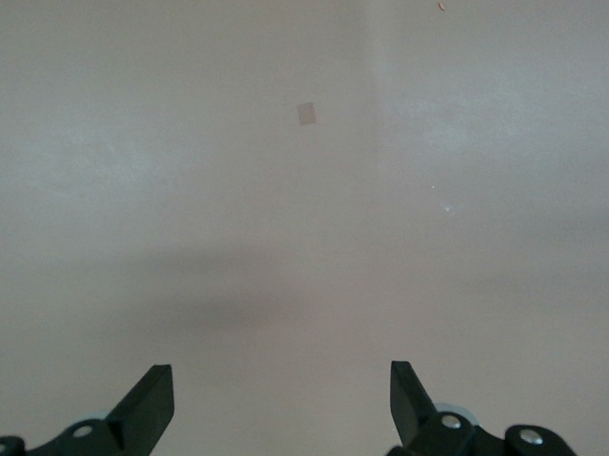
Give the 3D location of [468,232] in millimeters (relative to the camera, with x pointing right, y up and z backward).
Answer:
(235, 0, -537)

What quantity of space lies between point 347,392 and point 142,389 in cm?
51.0

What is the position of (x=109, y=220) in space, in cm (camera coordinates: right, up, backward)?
(-30.2, 1.7, -56.0)

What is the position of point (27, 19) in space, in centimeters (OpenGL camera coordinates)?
(-40.0, 30.4, -52.4)

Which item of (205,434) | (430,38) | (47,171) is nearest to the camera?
(430,38)

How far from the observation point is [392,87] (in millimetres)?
514

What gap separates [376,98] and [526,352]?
0.444 m

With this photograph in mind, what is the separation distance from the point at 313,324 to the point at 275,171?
239 mm

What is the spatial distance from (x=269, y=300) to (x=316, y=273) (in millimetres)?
84

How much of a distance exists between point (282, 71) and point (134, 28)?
0.720 ft

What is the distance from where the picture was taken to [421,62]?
1.665 ft

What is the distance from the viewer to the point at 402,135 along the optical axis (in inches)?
20.57

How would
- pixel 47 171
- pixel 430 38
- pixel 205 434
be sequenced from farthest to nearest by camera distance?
pixel 205 434, pixel 47 171, pixel 430 38

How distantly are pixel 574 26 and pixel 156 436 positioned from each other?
65.0 centimetres

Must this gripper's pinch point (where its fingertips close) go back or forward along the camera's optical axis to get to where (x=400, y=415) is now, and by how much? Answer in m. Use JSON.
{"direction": "back", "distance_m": 0.034}

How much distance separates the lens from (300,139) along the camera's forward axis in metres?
0.530

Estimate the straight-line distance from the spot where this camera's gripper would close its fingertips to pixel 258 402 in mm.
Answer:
481

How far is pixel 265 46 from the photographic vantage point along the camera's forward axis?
20.25 inches

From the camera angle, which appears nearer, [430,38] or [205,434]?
[430,38]

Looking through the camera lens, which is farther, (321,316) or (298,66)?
(321,316)

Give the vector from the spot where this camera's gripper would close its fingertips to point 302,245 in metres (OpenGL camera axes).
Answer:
(0.002, 0.042, -0.387)

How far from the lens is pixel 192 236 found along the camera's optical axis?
557 millimetres

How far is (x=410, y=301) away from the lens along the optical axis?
556mm

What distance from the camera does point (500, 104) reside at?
51.0 centimetres

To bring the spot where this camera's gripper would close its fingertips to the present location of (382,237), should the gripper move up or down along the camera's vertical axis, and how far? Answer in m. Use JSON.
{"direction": "up", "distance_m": 0.055}

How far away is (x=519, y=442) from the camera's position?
9.3 centimetres

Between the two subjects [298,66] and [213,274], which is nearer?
[298,66]
